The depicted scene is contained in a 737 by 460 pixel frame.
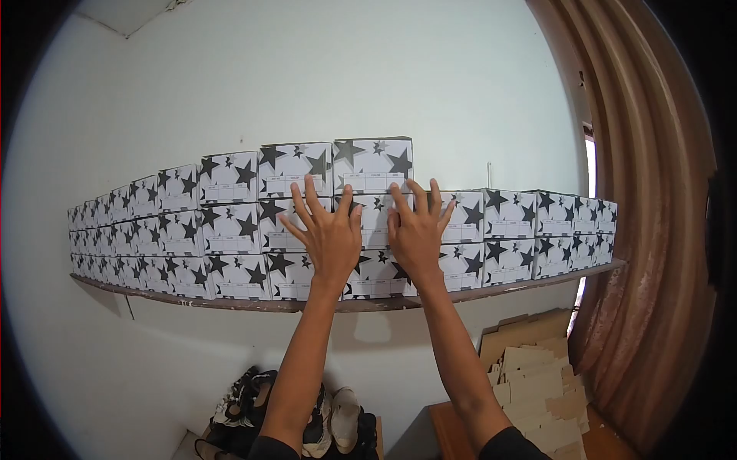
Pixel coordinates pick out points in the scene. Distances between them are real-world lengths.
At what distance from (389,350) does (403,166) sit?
66.6 centimetres

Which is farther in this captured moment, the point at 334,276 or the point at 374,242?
the point at 374,242

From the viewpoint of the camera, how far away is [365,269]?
443mm

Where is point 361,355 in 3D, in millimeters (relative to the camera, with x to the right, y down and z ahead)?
(-3, 450, 774)

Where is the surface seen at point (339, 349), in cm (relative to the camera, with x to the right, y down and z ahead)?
(-7.9, 42.4, 76.7)

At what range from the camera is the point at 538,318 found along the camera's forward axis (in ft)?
2.481

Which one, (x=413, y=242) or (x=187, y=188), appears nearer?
(x=413, y=242)

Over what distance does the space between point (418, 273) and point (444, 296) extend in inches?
2.27

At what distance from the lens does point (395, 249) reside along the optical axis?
37.5 cm

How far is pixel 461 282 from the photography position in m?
0.449

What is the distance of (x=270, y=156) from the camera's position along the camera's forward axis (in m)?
0.410

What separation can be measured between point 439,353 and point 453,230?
229 millimetres

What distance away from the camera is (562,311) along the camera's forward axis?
2.448ft

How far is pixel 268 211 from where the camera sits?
1.400ft

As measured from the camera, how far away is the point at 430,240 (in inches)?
14.28

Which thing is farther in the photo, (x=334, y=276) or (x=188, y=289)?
(x=188, y=289)

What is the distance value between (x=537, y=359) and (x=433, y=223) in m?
0.845

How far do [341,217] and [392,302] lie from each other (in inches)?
7.56

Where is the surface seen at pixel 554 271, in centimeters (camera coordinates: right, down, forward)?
(47.6, 10.1, 43.7)

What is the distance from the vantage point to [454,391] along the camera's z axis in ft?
0.976

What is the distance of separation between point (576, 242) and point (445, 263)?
15.85 inches
